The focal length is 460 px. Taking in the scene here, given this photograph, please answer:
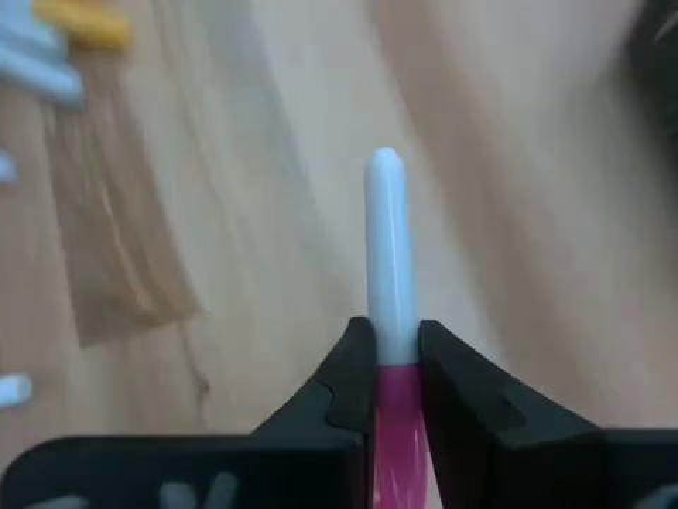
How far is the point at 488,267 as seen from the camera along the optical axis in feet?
0.529

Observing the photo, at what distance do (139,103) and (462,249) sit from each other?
0.132 metres

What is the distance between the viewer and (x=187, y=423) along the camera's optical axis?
0.143m

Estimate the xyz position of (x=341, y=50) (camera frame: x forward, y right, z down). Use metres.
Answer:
(0.184, 0.001, -0.082)

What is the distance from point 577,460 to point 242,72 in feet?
0.575

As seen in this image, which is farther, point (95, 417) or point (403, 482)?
point (95, 417)

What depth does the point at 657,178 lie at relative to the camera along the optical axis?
0.570ft

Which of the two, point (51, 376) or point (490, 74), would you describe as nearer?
point (51, 376)

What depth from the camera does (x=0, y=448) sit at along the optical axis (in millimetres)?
139

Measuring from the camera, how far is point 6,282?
0.153 metres

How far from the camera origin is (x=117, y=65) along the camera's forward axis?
7.02 inches

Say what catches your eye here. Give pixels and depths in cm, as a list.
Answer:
- pink-and-white marker (384, 262): 11.1 cm

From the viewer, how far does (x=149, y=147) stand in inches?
6.65

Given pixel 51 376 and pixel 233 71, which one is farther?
pixel 233 71

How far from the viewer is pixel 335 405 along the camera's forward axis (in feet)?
0.216

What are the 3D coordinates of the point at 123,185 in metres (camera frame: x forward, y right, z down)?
(0.164, -0.076, -0.024)

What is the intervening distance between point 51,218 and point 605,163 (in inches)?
8.06

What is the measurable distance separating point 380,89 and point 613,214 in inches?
3.97
